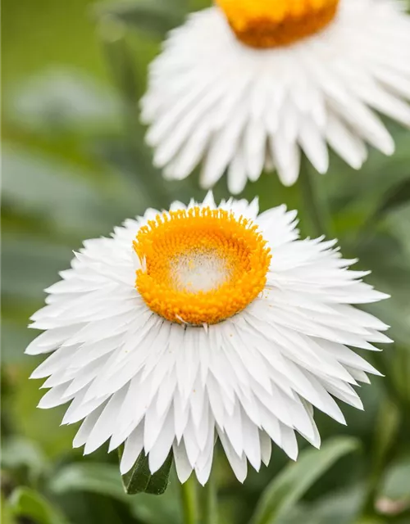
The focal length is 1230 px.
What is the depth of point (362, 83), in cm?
26.7
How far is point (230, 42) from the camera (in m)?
0.286
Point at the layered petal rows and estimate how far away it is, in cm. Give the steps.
Position in the image: (206, 361)
Edge pixels: (34, 373), (385, 336)
Size in pixels = √((385 - 34)² + (373 - 336)²) = 353 px
Physical size ≈ 5.8 cm
Depth = focal length × physical size / size in pixels = 1230 × 5.8 / 353 = 20.2 cm
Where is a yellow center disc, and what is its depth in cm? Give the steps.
Position in the image: (201, 264)
Edge pixels: (137, 271), (270, 261)
Size in pixels = √((270 - 137)² + (271 - 261)²) = 133 px
Physical size ≈ 2.3 cm
Depth = focal length × physical size / size in pixels = 1230 × 2.3 / 133 = 21.3 cm
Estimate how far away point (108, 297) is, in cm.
20.6
